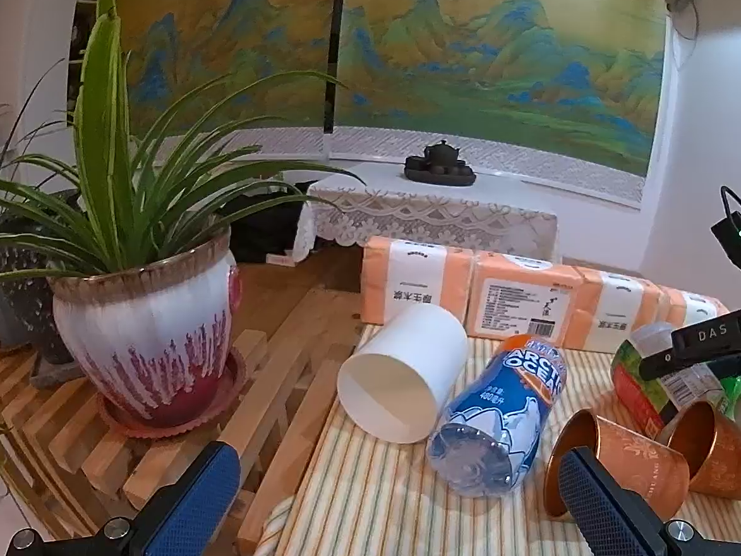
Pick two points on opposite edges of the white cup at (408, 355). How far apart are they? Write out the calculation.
Physical span ≈ 11.1 cm
Edges: (368, 433), (436, 304)
Span in pixels = √((436 − 368)² + (433 − 304)²) = 146 px
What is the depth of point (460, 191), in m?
1.111
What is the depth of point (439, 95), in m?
1.440
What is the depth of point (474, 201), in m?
0.994
